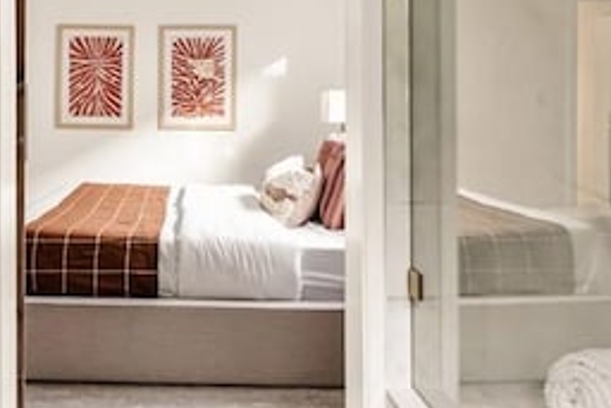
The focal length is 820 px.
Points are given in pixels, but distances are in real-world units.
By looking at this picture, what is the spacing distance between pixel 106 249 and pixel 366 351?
68.2 inches

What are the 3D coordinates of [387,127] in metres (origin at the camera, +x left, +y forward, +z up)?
(-0.17, 1.76, 0.16)

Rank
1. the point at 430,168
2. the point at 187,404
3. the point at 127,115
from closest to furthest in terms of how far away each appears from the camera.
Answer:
the point at 430,168 → the point at 187,404 → the point at 127,115

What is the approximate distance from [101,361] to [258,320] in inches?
25.1

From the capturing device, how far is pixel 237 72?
20.0 ft

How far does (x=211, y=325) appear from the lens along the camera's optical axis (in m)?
3.22

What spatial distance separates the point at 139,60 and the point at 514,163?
4.95m

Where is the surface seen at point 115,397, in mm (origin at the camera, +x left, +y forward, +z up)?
(720, 3090, -722)

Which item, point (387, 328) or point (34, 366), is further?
point (34, 366)

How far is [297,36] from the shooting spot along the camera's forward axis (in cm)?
613

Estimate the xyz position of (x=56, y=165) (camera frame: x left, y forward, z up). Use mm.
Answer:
(1901, 6026, 286)

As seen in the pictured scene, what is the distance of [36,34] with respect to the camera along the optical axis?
5.80m

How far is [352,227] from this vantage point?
6.05 ft

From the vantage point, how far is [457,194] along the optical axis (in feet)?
5.25

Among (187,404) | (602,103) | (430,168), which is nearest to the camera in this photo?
(602,103)

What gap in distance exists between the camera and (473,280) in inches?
61.5

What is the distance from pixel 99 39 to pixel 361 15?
4601mm

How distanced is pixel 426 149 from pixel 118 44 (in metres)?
4.70

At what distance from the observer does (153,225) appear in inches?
144

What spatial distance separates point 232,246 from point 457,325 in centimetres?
177

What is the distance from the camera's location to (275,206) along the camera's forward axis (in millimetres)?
4094

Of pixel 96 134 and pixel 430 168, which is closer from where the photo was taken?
pixel 430 168
